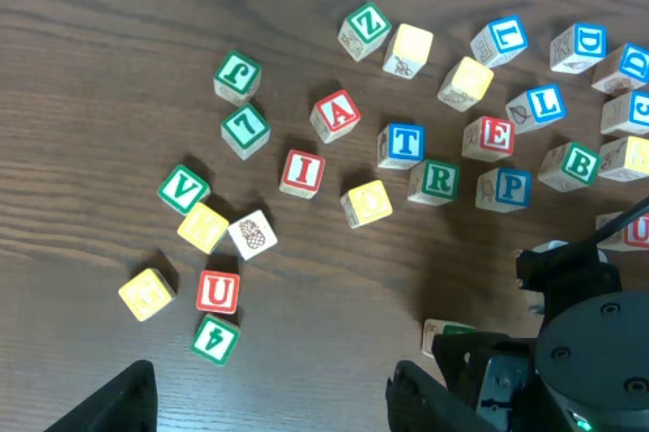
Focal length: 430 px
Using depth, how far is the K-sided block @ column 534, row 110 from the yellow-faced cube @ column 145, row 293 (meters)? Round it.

roughly 0.36m

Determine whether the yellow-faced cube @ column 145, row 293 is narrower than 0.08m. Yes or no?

yes

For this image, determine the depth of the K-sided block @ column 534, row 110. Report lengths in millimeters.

roughly 364mm

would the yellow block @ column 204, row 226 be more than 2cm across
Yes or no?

yes

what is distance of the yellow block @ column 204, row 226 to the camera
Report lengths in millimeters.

roughly 332mm

